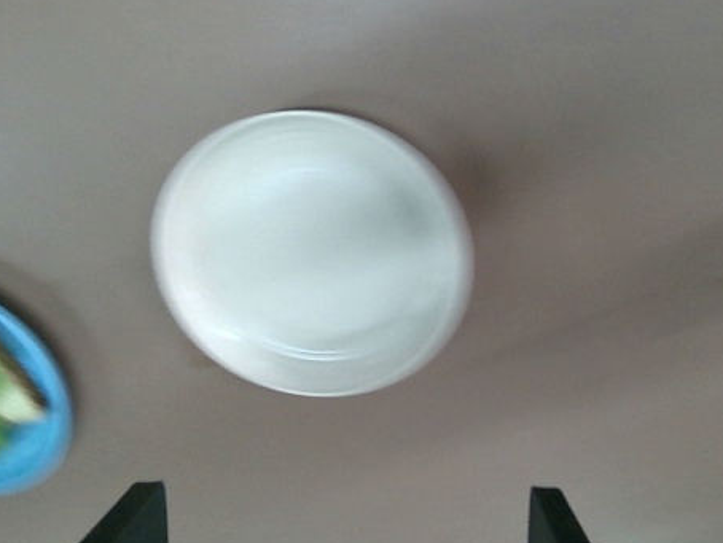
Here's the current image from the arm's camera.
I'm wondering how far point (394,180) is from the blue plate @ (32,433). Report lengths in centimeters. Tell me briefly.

The distance is about 35.1 cm.

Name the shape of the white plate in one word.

Round

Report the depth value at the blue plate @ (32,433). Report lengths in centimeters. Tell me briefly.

Around 49.3 cm.

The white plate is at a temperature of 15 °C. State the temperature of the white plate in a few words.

15 °C

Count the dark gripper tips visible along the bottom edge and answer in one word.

Two

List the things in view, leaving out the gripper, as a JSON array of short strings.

["white plate", "blue dish", "item in the blue dish", "grey-brown surface"]

